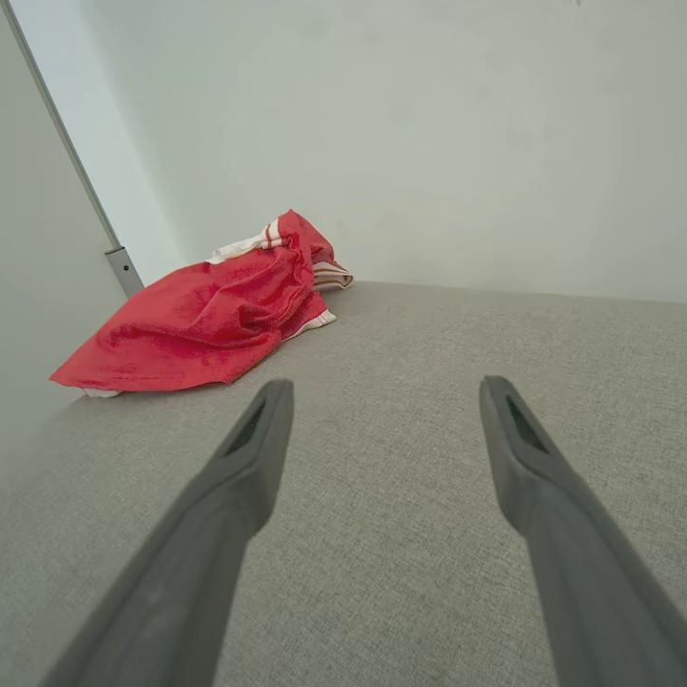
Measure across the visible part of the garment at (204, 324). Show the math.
Actual span: about 27.7 cm
Endpoints: (91, 393), (332, 248)
Span in the image = sqrt((332 - 91)^2 + (393 - 248)^2) = 281 px
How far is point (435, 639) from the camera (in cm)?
17.9
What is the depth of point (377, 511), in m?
0.235
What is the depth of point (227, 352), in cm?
40.7
